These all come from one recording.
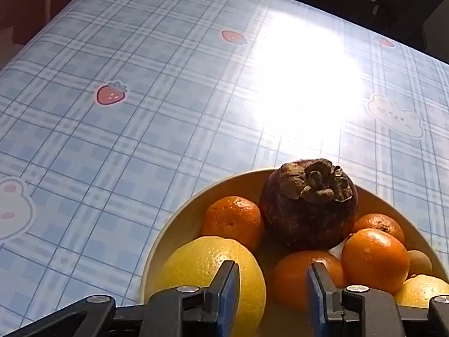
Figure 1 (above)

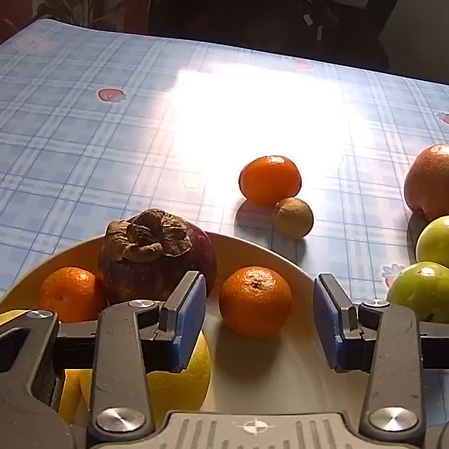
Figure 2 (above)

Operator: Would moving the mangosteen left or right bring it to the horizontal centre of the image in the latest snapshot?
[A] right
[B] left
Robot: A
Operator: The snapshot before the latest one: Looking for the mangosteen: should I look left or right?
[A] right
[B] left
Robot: A
